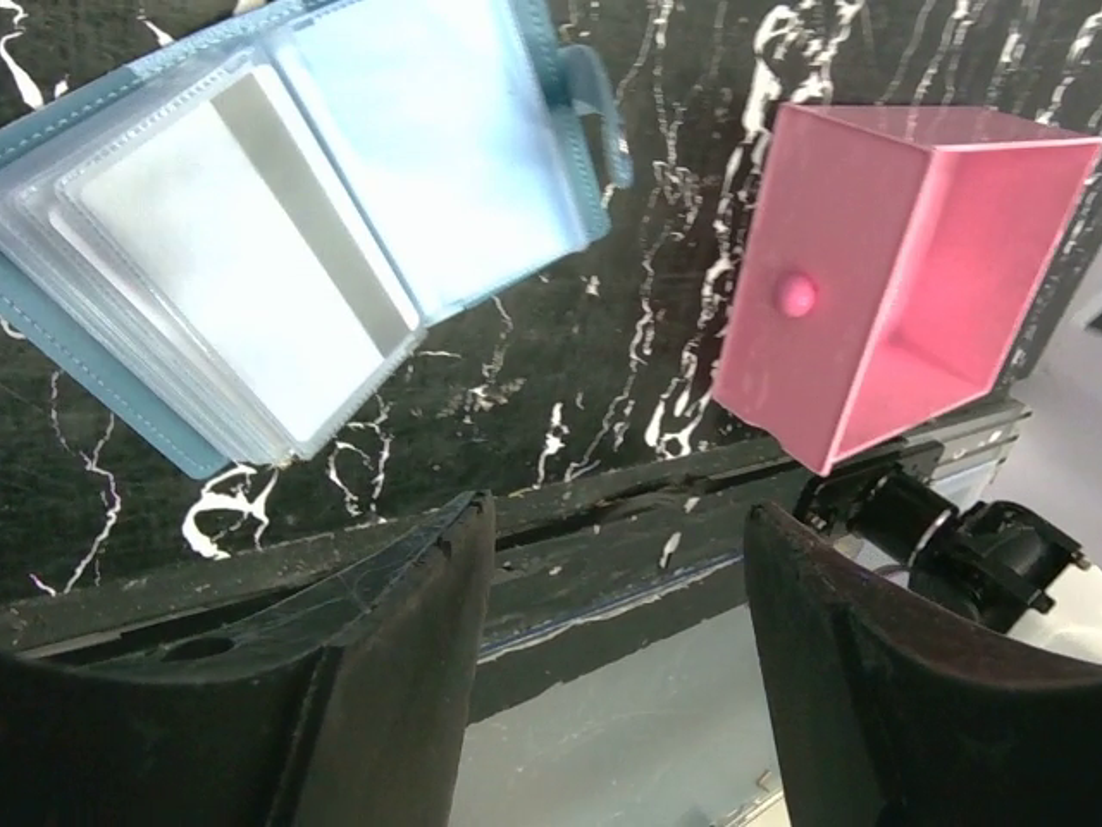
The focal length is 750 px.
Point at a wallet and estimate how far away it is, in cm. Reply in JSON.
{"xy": [293, 188], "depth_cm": 18.8}
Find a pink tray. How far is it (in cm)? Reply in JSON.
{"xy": [916, 202], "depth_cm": 27.7}
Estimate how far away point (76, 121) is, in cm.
16.6
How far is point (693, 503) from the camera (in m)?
0.45
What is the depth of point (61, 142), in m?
0.16
